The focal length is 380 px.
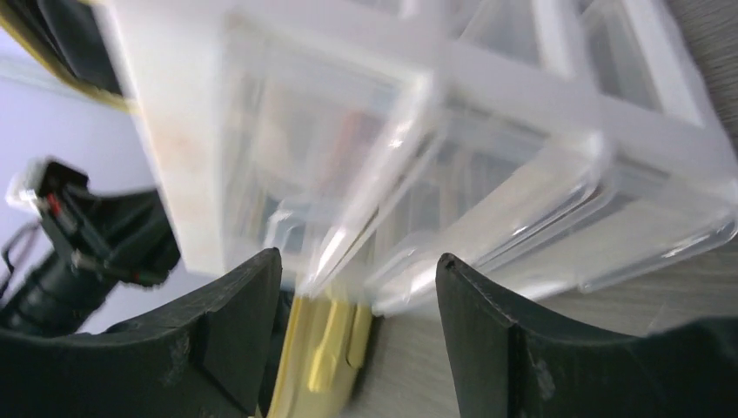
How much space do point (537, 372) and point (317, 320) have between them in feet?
1.266

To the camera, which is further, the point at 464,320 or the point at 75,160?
the point at 75,160

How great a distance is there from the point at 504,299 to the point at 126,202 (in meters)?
0.313

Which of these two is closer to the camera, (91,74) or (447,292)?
(447,292)

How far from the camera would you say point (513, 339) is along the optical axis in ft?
0.238

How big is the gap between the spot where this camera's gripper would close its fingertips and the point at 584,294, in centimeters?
19.3

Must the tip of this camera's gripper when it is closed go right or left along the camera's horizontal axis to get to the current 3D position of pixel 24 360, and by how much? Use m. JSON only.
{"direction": "left", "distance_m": 0.034}

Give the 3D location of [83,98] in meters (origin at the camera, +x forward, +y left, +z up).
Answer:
(0.887, 0.669, 0.274)

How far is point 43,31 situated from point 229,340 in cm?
58.4

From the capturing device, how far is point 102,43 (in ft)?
1.606

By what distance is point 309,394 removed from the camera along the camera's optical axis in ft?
1.399

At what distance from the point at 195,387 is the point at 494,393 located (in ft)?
0.209

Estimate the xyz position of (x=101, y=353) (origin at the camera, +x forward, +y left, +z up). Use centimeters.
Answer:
(4.8, 3.4, -1.8)

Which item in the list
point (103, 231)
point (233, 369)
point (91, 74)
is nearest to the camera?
point (233, 369)

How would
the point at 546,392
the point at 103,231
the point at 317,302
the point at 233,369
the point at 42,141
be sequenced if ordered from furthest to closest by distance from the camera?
1. the point at 42,141
2. the point at 317,302
3. the point at 103,231
4. the point at 233,369
5. the point at 546,392

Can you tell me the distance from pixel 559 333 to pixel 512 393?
0.016 m

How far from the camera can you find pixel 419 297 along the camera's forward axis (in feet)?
0.789

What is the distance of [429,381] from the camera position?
37.8 cm

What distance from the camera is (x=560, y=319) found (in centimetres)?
8.2

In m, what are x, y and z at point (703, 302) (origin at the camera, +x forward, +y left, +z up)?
(0.201, -0.183, -0.048)

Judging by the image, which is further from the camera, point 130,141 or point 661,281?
point 130,141

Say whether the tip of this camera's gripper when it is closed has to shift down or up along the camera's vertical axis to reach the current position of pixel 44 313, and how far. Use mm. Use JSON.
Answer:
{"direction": "down", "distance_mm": 58}

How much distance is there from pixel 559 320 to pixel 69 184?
1.340ft

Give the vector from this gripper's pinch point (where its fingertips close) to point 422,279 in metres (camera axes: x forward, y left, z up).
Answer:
(0.074, -0.037, -0.021)

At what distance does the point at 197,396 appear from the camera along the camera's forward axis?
0.075 m

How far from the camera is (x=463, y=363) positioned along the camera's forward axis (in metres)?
0.109

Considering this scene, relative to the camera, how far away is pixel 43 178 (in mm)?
326
